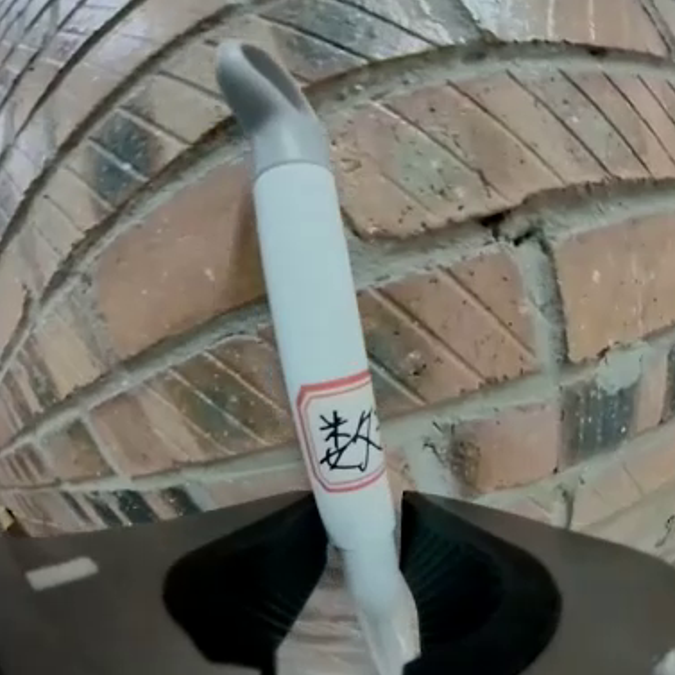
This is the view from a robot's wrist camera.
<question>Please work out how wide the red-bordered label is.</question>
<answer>21 millimeters</answer>
